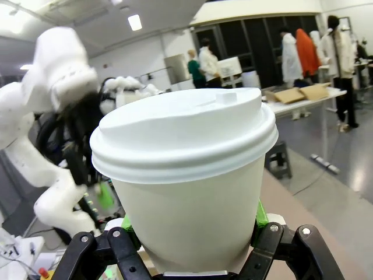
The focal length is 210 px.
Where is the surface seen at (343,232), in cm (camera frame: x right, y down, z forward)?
(117.3, 65.5, 118.6)

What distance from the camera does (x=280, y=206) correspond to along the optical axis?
24.20 inches

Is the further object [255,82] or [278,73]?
[278,73]

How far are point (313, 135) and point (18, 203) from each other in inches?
214.85

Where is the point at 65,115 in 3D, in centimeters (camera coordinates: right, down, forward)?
(-17.8, -4.4, 27.7)

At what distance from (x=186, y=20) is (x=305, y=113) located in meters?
3.759

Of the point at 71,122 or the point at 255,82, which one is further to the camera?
the point at 255,82

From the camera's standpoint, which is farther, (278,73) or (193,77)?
(278,73)

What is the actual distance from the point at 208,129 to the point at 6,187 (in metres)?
4.518

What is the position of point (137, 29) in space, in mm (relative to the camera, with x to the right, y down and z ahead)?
(-1199, -2840, 4611)

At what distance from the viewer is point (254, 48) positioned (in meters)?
6.123

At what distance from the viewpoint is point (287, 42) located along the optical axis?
297.3 cm

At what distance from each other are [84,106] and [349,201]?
2.032m

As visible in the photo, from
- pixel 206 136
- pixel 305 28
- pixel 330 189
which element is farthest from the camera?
pixel 305 28

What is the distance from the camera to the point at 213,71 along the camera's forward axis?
3.989 metres

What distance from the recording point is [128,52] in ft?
18.808

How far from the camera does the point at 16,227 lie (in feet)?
8.388

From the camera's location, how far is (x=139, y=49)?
5.765 m

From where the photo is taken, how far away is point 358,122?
8.784 ft

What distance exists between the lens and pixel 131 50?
5735mm

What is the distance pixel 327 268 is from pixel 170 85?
21.034 feet

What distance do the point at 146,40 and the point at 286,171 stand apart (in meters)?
5.418

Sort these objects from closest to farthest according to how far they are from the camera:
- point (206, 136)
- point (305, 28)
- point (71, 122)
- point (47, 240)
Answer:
1. point (206, 136)
2. point (71, 122)
3. point (47, 240)
4. point (305, 28)
